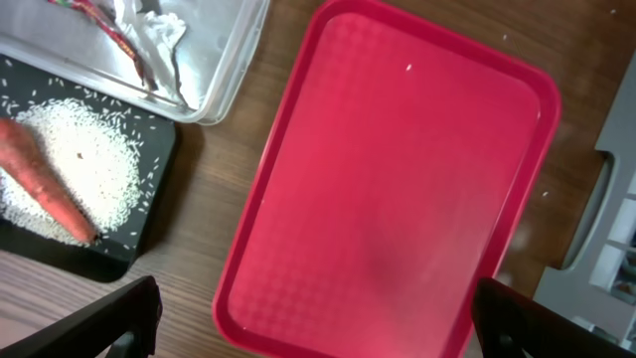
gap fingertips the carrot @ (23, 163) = 0.36 meters
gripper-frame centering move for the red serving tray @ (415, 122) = right: 0.11 meters and down: 0.03 meters
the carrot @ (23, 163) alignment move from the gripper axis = left: 0.29 meters and down: 0.05 meters
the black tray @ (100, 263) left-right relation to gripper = left
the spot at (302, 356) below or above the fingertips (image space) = below
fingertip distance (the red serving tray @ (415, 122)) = 0.31 meters
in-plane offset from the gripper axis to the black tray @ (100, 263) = left: 0.23 meters and down: 0.16 meters
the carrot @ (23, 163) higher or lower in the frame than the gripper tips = higher
